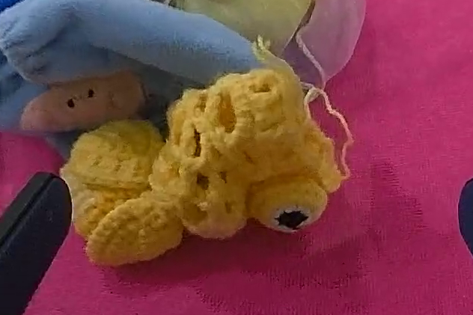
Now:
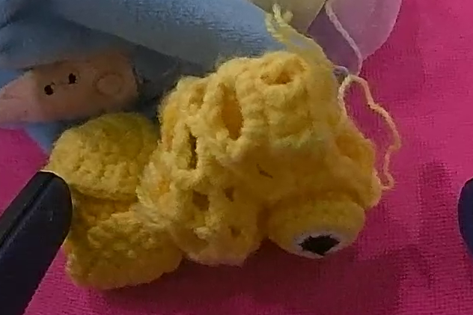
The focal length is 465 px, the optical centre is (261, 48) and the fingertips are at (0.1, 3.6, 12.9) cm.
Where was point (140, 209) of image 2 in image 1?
[151, 193]
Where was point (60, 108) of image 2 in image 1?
[79, 117]
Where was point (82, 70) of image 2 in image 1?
[100, 87]
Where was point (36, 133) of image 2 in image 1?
[54, 139]
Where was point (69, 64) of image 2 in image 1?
[91, 82]
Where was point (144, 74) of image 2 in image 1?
[151, 90]
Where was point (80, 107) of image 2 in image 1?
[96, 116]
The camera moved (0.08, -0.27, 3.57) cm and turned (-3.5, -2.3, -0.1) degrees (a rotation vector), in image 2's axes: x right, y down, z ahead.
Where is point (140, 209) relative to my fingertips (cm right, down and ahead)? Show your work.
In image 1: (151, 193)
Lens distortion: significant, but it mostly cancels in the depth
With the camera's turn undone = (151, 193) rotated by (3.5, 2.3, 0.1) degrees = (172, 161)
Parallax in y = 161 - 209 = -48 px
Pixels from centre = 161 - 48 = 113 px
Depth = (focal length * move down - pixels from centre * move ahead) / parallax = (465 * (-0.27) - 113 * 3.57) / (-48) = (-125.55 - 403.41) / (-48) = -528.96 / (-48) = 11.0 cm
Right of the camera ≈ -3.1 cm
Down from the camera ≈ 4.1 cm
Offset = (right, down, depth) - fingertips = (-3.1, 4.1, 11.0) - (0.1, 3.6, 12.9) = (-3.2, 0.5, -1.9) cm
Between the fingers? maybe
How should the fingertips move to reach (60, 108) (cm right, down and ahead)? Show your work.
In image 1: (79, 117)
Lens distortion: significant, but it mostly cancels in the depth
With the camera's turn undone = (79, 117) rotated by (3.5, 2.3, 0.1) degrees = (101, 87)
Parallax in x = 101 - 60 = 41 px
Pixels from centre = 101 - 261 = -160 px
Depth = (focal length * move right - pixels from centre * move ahead) / parallax = (465 * 0.08 - (-160) * 3.57) / 41 = (37.2 - (-571.2)) / 41 = 608.4 / 41 = 14.8 cm
Right of the camera ≈ -6.9 cm
Down from the camera ≈ 2.1 cm
Offset = (right, down, depth) - fingertips = (-6.9, 2.1, 14.8) - (0.1, 3.6, 12.9) = (-7.0, -1.5, 1.9) cm
Between the fingers? no
